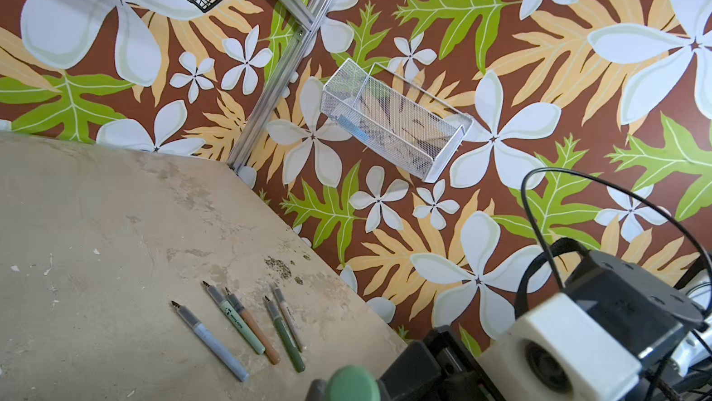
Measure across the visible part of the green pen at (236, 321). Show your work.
Real size ≈ 12.0 cm
Edges: (205, 282), (262, 353)
Apparent size = sqrt((262 - 205)^2 + (353 - 282)^2) = 91 px
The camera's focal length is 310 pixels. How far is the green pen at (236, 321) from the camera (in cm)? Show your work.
Distance from the camera = focal length * real size / apparent size = 310 * 12.0 / 91 = 40.9 cm
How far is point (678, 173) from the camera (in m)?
0.516
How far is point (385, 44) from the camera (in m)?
0.688
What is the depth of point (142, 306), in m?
0.337
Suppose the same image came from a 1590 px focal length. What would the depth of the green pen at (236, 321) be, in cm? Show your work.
Distance from the camera = focal length * real size / apparent size = 1590 * 12.0 / 91 = 209.7 cm
